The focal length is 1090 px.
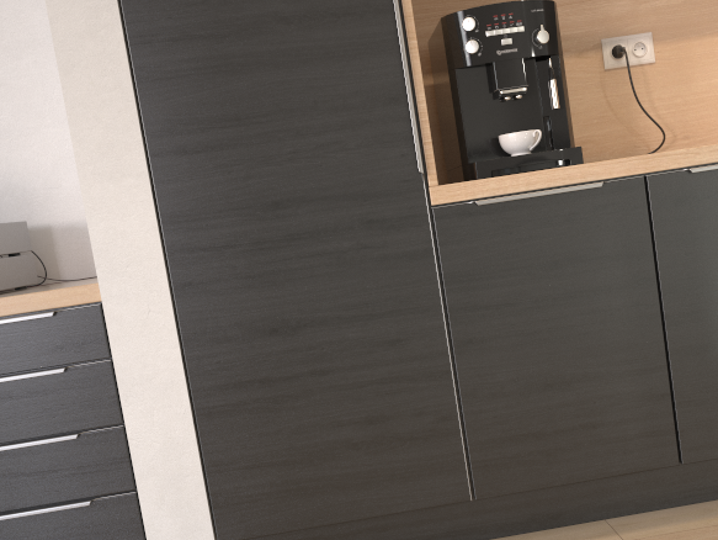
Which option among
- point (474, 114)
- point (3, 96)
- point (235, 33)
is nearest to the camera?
point (235, 33)

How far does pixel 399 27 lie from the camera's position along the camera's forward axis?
2.45m

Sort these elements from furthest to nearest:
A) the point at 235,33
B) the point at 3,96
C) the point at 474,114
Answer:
the point at 3,96
the point at 474,114
the point at 235,33

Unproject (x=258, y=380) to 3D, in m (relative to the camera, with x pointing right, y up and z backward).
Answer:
(-0.23, -0.25, -2.49)

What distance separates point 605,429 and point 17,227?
158 centimetres

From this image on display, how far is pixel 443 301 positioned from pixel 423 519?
525 millimetres

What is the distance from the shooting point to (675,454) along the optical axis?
2.52 m

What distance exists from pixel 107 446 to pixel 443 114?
1.18 meters

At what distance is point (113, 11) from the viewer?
8.01 ft

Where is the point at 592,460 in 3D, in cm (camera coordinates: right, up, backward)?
(55, -45, -252)

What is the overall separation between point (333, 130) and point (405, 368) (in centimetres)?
56

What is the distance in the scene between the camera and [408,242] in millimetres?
2483

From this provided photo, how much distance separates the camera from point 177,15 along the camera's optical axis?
245 cm

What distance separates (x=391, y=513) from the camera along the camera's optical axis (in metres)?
2.51

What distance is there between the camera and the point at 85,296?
2473 millimetres

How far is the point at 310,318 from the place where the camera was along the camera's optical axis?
2485 millimetres

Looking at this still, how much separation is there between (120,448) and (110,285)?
37cm

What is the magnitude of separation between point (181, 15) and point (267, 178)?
393 mm

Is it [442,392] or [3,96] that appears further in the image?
[3,96]

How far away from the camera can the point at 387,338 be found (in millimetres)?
2492

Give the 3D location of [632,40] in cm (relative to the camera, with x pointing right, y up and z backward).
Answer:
(77, 64, -306)

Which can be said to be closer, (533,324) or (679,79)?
(533,324)
